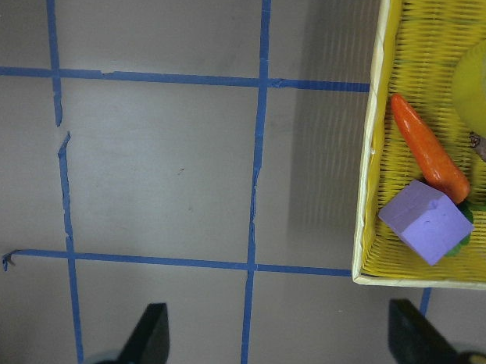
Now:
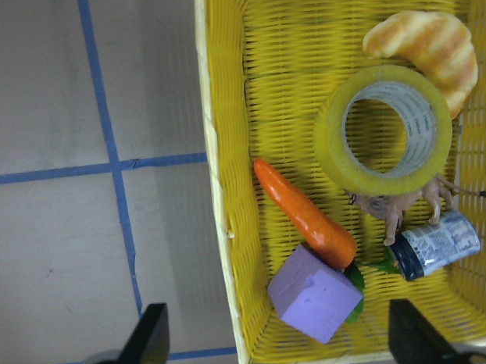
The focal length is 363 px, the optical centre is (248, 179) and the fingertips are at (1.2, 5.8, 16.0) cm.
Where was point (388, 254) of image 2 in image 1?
out of view
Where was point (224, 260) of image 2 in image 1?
[364, 171]
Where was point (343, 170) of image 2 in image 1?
out of view
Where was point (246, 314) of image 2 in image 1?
[367, 227]
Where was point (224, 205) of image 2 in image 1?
[374, 120]
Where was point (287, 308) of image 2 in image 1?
[407, 226]
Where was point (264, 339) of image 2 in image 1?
[371, 256]
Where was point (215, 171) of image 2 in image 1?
[376, 88]
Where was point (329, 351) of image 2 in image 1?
[430, 275]
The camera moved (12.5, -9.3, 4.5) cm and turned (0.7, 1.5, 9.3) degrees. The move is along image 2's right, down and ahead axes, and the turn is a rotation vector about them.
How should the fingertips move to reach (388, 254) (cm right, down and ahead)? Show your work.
Same point in image 1: out of view, so can't triangulate
Depth by eye: about 37.9 cm
Right of the camera = (x - centre x) * depth / focal length = (388 - 248) * 37.9 / 363 = 14.6 cm
Down from the camera = (y - centre y) * depth / focal length = (254 - 179) * 37.9 / 363 = 7.8 cm
From the fingertips = (right, down, depth) - fingertips = (14.6, 7.8, 37.9) - (1.2, 5.8, 16.0) = (13.4, 2.0, 21.9) cm
Between the fingers? no
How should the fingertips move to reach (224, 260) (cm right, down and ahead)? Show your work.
Same point in image 1: (364, 171)
Lens distortion: small
With the camera's turn undone = (364, 171) rotated by (-0.7, -1.5, -9.3) degrees = (351, 158)
Parallax in x = 351 - 224 = 127 px
Pixels from centre = 351 - 248 = 103 px
Depth = (focal length * move right - pixels from centre * move ahead) / parallax = (363 * 12.5 - 103 * 4.5) / 127 = (4537.5 - 463.5) / 127 = 4074 / 127 = 32.1 cm
Right of the camera = (x - centre x) * depth / focal length = (224 - 248) * 32.1 / 363 = -2.1 cm
Down from the camera = (y - centre y) * depth / focal length = (260 - 179) * 32.1 / 363 = 7.2 cm
From the fingertips = (right, down, depth) - fingertips = (-2.1, 7.2, 32.1) - (1.2, 5.8, 16.0) = (-3.3, 1.4, 16.1) cm
Between the fingers? no
